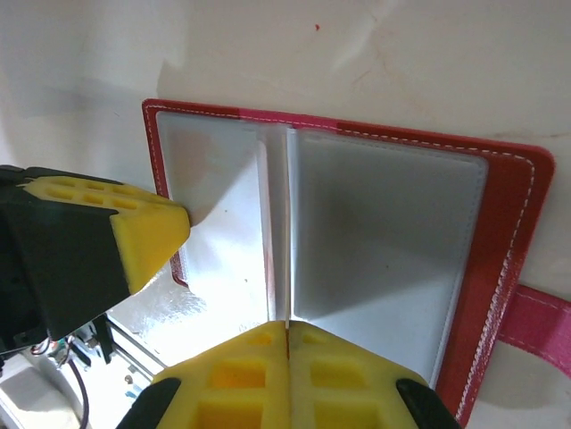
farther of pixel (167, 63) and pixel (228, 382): pixel (167, 63)
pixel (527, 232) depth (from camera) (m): 0.090
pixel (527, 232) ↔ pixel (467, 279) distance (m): 0.022
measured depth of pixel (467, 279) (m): 0.104
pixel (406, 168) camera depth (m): 0.103
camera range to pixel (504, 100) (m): 0.084
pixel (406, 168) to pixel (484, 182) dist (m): 0.021
